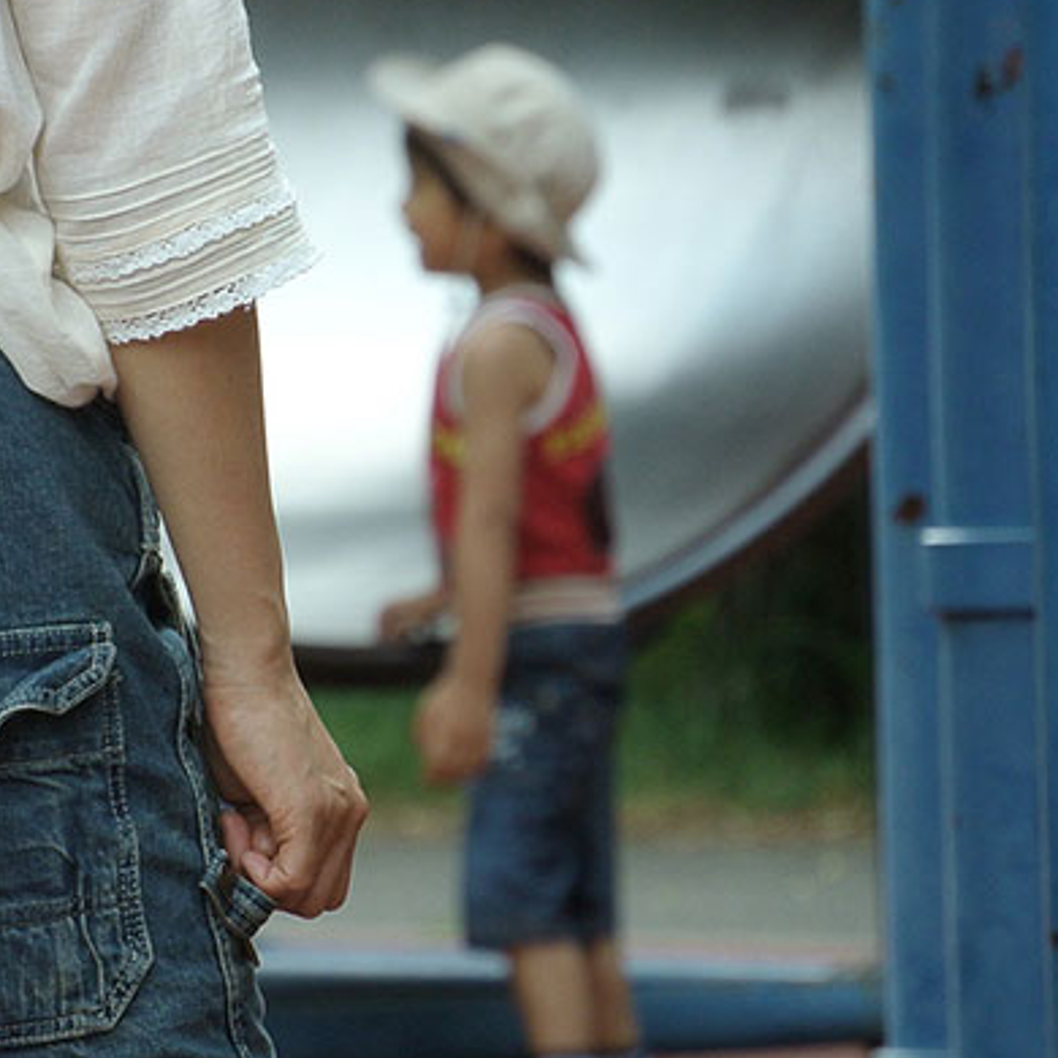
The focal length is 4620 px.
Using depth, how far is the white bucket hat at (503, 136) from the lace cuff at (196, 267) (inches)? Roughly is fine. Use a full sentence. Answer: The distance of the white bucket hat at (503, 136) from the lace cuff at (196, 267) is about 101 inches.
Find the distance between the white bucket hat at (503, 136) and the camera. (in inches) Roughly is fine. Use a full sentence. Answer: Looking through the camera, the white bucket hat at (503, 136) is about 173 inches away.
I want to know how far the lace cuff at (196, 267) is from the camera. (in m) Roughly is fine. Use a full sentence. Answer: Relative to the camera, the lace cuff at (196, 267) sits at a depth of 1.88 metres.
